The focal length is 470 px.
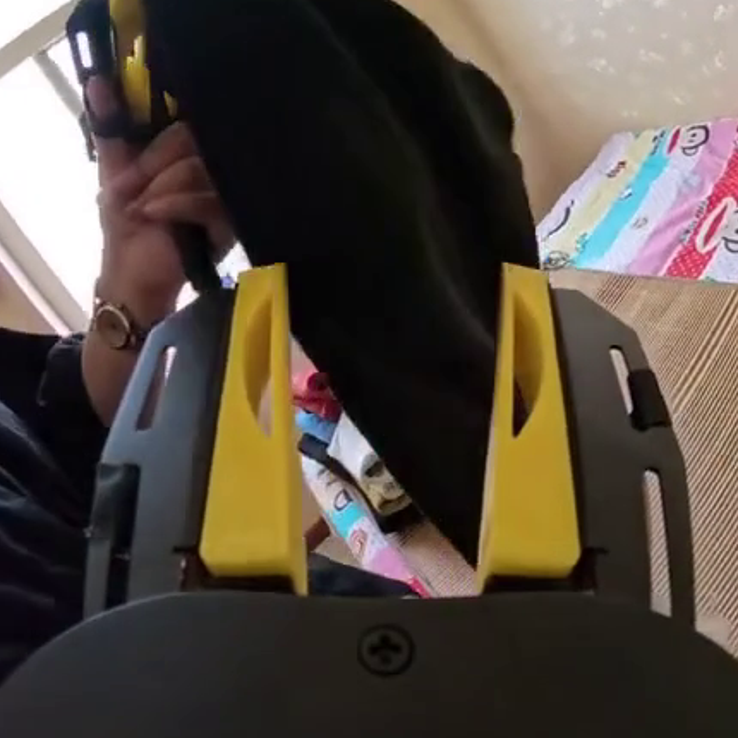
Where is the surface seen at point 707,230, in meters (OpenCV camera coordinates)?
(0.815, -0.296, 0.931)

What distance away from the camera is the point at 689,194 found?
1055 millimetres

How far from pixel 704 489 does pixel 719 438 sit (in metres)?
0.09

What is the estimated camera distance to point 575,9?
1.23 meters

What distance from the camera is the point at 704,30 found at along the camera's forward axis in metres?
0.95

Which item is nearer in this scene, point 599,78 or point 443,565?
point 443,565

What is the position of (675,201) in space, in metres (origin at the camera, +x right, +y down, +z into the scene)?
(0.839, -0.422, 1.075)

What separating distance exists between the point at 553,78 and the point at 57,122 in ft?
6.31

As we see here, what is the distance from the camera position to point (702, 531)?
0.56 m

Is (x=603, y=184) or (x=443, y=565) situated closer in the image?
(x=443, y=565)

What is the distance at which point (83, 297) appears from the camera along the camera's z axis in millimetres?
1549

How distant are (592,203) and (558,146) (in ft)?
2.17

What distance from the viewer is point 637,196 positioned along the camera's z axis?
47.47 inches

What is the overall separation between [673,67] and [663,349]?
41.25 inches

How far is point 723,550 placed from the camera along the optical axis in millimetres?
528

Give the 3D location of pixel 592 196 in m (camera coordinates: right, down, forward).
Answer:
(0.729, -0.534, 1.359)

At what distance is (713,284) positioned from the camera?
2.724ft

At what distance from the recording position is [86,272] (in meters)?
1.54

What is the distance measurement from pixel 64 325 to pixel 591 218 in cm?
179.3

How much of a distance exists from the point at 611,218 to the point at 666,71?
586 millimetres
